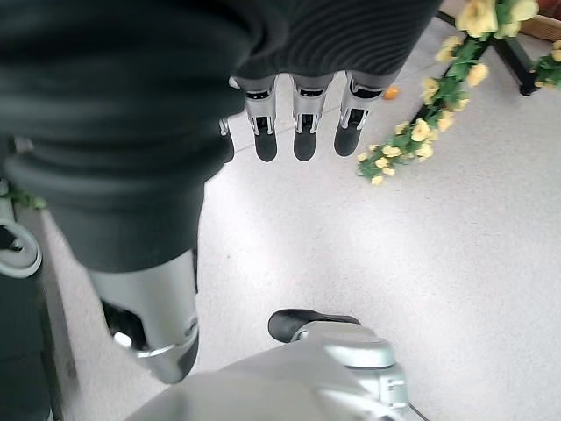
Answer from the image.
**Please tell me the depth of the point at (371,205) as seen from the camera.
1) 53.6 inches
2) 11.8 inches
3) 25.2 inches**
3

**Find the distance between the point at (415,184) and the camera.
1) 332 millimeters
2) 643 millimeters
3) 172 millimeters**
2

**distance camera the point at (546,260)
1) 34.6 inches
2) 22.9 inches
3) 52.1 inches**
2

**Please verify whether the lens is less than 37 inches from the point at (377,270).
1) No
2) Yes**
2

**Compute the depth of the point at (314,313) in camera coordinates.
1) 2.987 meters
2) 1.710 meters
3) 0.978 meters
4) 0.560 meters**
4

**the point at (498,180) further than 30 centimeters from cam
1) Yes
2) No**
1

